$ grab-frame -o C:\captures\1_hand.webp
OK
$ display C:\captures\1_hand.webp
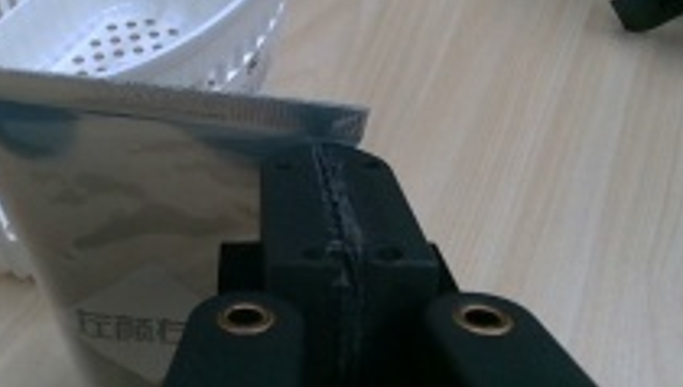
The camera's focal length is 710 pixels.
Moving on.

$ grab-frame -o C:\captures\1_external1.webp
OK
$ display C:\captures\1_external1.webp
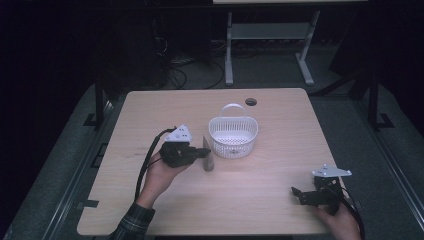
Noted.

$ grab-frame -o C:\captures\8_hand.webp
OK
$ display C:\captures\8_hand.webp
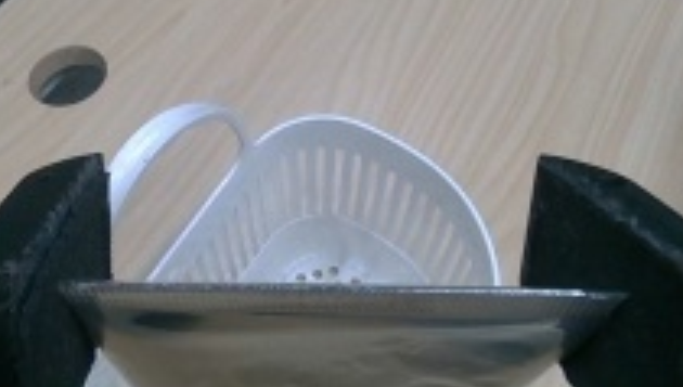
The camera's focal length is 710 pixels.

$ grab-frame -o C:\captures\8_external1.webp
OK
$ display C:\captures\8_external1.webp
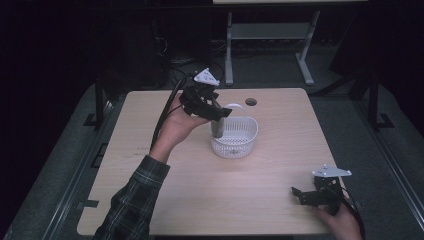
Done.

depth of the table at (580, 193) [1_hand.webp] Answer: It's roughly 11.5 inches from the lens.
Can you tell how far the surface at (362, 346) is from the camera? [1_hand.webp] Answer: Roughly 3.2 inches.
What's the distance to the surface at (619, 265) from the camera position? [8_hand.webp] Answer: I'd say 3.3 inches.
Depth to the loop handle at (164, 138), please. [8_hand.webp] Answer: It's about 8.3 inches away.
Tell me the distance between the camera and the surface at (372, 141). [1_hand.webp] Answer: Close to 11.4 inches.
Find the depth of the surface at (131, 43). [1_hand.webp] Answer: Looks like 11.5 inches.
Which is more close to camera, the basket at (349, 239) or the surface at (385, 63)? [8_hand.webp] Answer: Closer: the basket at (349, 239)
